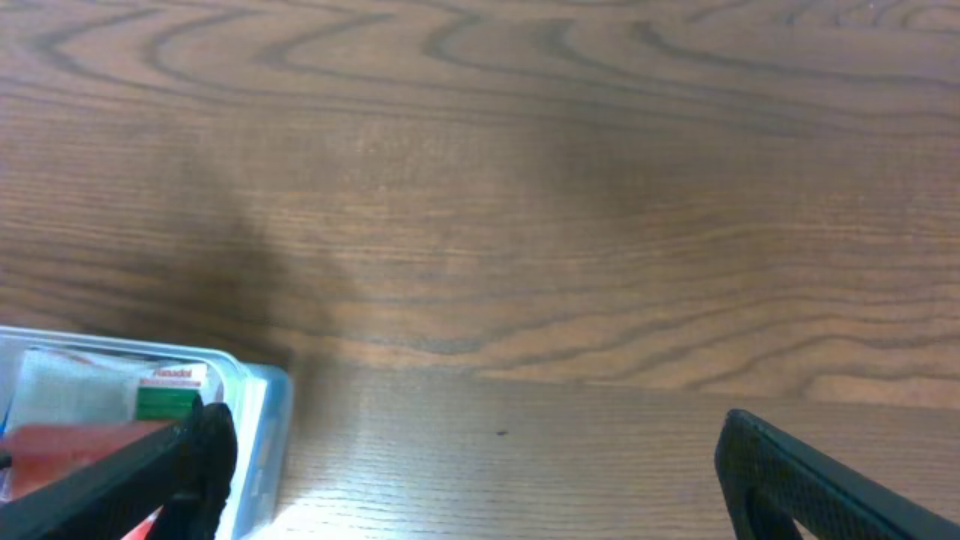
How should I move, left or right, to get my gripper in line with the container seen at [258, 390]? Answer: It's left for the container seen at [258, 390].
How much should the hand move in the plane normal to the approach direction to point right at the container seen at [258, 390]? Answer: It's 5.5 inches left and 5.1 inches down in the gripper's frame.
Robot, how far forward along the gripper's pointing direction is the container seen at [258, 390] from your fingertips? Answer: About 7.0 inches along the axis.
